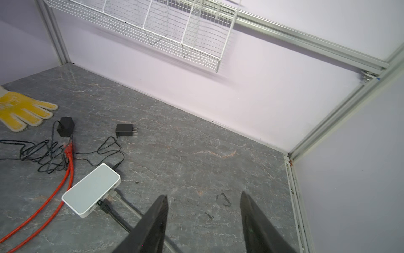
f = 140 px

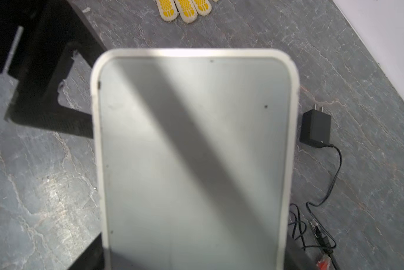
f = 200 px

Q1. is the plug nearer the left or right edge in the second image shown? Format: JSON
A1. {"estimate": "right"}

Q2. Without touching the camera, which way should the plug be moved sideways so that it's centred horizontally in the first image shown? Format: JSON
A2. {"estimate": "right"}

